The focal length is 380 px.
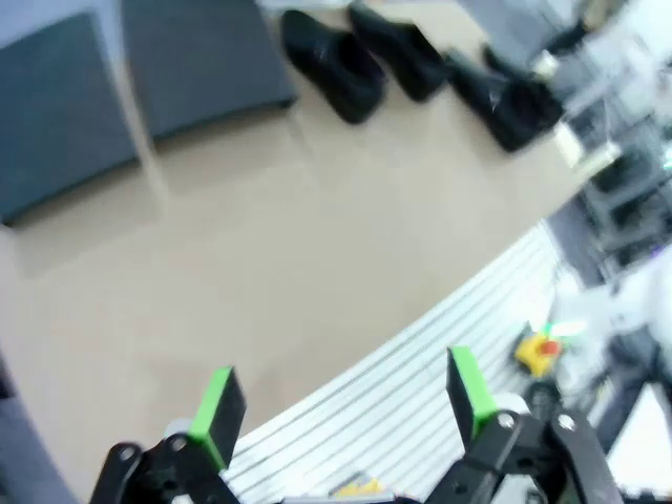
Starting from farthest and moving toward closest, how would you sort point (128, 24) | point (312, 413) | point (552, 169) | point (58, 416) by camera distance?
point (552, 169) → point (312, 413) → point (128, 24) → point (58, 416)

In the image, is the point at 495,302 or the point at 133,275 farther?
the point at 495,302

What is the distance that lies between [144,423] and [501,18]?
3410mm

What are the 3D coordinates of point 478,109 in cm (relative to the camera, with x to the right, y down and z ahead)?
(29.1, -30.5, 70.7)

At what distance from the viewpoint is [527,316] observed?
2.680 ft

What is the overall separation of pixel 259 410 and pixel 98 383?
208 mm

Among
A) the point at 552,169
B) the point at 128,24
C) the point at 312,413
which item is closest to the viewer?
the point at 128,24

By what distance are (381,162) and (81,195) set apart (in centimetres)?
46.2

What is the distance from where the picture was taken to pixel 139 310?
429 mm

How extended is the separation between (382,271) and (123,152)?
0.393m

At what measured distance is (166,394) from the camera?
16.31 inches

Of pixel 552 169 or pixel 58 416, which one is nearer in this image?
pixel 58 416

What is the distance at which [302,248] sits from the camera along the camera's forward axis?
527 mm

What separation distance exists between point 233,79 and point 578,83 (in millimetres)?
3283

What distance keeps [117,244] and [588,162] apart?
4.475 ft

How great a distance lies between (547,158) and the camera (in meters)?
0.791

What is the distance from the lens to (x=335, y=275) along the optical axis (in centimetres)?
53.4

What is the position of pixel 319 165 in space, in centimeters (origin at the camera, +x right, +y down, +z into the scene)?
(-2.6, -14.2, 57.0)

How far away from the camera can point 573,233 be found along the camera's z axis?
2.130 m

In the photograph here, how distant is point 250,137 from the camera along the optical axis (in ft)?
1.775

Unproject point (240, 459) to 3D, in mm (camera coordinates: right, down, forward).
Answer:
(-154, 323, 544)

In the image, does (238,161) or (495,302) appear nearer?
(238,161)

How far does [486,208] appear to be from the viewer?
670 mm
